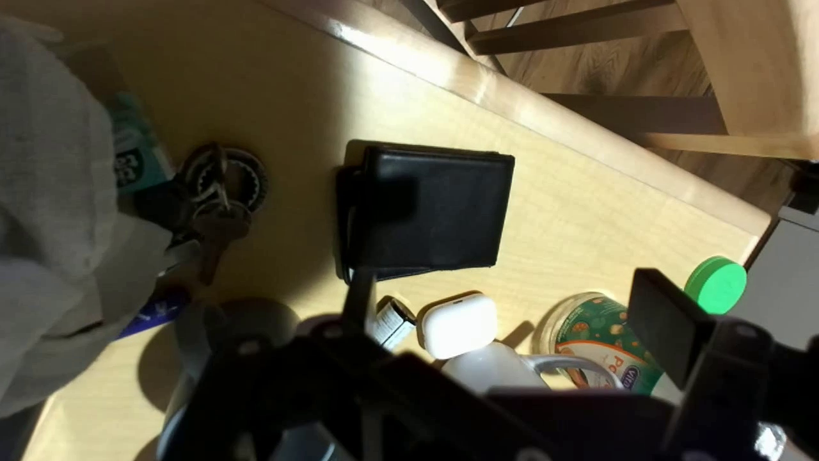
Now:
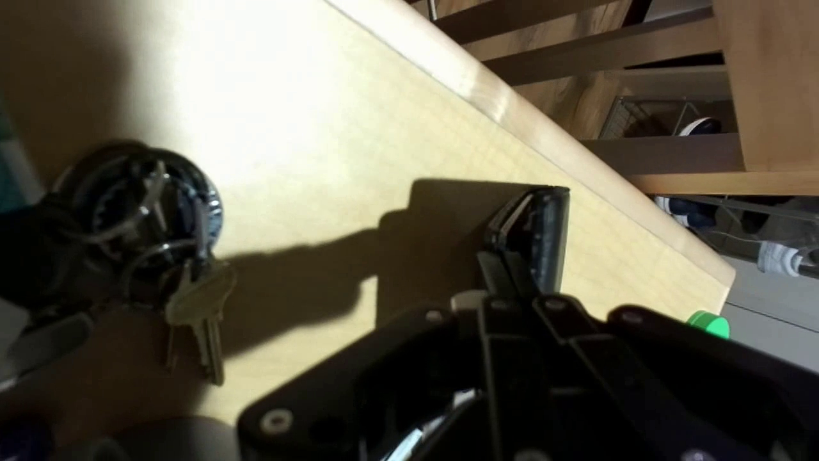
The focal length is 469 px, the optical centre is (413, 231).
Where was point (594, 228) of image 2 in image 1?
[581, 183]
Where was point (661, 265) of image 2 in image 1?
[663, 214]
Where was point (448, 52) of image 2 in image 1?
[429, 55]
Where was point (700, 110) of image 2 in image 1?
out of view
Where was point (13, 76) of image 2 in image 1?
[153, 108]
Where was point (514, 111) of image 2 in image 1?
[493, 94]
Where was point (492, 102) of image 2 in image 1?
[471, 88]
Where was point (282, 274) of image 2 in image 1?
[313, 217]
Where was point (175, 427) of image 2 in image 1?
[253, 306]
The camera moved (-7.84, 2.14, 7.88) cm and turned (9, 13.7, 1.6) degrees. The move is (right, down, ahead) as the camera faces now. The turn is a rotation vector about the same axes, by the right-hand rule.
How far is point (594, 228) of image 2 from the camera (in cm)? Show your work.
In image 1: (581, 183)
Lens distortion: small
With the camera's turn undone = (581, 183) rotated by (-9, -13.7, -1.6) degrees = (461, 255)
Parallax in x = 461 - 594 = -133 px
Pixels from centre = 461 - 413 = 48 px
Depth = (focal length × move right - pixels from centre × move ahead) / parallax = (469 × (-7.84) - 48 × 7.88) / (-133) = (-3676.96 - 378.24) / (-133) = -4055.2 / (-133) = 30.5 cm
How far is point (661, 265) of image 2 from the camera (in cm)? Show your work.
In image 1: (663, 214)
Lens distortion: small
With the camera's turn undone = (663, 214) rotated by (-9, -13.7, -1.6) degrees = (534, 282)
Parallax in x = 534 - 661 = -127 px
Pixels from centre = 534 - 413 = 121 px
Depth = (focal length × move right - pixels from centre × move ahead) / parallax = (469 × (-7.84) - 121 × 7.88) / (-127) = (-3676.96 - 953.48) / (-127) = -4630.44 / (-127) = 36.5 cm
